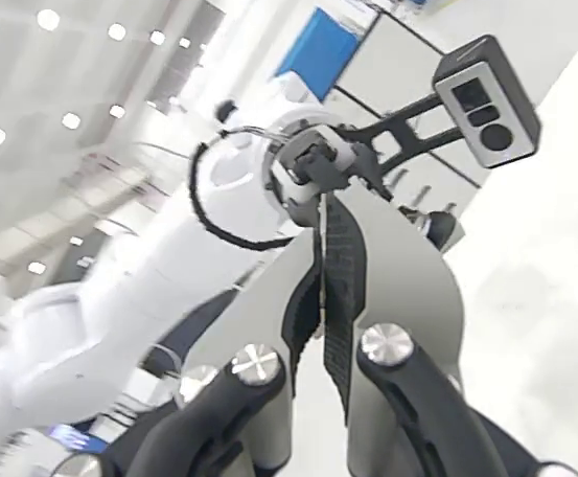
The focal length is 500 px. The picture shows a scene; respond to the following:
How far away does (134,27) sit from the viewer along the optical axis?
598.8 cm

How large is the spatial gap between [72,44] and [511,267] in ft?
19.361

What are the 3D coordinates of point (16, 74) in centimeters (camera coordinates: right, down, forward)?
(-268.6, -163.3, 480.4)

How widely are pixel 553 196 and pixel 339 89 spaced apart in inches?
74.94

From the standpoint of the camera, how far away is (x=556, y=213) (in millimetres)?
442

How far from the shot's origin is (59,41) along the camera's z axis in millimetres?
5092

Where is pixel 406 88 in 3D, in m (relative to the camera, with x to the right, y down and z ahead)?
(0.541, -0.683, 2.214)

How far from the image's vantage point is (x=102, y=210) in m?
6.236

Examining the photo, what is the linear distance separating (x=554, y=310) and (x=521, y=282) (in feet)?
0.201

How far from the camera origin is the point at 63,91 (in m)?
5.660

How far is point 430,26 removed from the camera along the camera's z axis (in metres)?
5.877

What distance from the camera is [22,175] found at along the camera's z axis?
5773mm

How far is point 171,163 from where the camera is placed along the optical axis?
20.791 feet

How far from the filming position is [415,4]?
242.95 inches

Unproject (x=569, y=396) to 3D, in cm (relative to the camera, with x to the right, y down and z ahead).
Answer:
(18.7, 10.4, 32.3)
